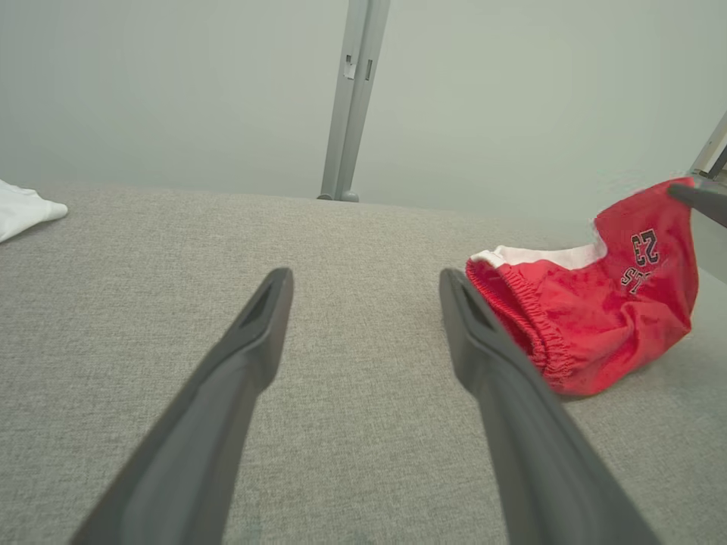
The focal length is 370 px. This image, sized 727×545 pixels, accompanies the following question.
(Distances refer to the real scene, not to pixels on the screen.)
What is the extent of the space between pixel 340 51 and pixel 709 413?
2.233 ft

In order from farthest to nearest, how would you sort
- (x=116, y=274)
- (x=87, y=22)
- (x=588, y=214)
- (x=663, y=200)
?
1. (x=588, y=214)
2. (x=87, y=22)
3. (x=663, y=200)
4. (x=116, y=274)

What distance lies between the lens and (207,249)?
0.302 metres

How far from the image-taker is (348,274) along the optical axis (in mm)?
312

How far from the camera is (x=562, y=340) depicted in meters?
0.229

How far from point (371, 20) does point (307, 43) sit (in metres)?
0.120

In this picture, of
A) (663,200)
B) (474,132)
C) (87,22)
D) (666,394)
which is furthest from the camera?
(474,132)

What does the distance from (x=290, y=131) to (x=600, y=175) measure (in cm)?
80.7

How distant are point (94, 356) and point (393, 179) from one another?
2.305 feet

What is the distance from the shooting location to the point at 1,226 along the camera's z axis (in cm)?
25.9

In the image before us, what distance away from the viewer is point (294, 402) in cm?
20.8

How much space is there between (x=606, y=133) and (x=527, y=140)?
224 mm

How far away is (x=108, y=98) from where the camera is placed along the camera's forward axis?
578 millimetres

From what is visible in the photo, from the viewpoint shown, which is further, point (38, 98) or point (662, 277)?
point (38, 98)

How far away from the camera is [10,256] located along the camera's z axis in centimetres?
25.1

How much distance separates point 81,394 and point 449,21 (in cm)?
76.8

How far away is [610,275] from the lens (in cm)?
34.2

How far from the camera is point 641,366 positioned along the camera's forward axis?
301mm

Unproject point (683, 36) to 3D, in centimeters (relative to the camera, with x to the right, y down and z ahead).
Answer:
(71.9, -53.0, 79.4)

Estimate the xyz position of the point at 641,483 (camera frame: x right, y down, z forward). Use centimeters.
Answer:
(16.4, 12.5, 21.9)

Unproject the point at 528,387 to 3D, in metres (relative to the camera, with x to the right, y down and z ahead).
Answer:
(0.031, 0.022, 0.071)

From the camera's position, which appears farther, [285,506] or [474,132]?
[474,132]

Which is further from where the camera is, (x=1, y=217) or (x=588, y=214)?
(x=588, y=214)
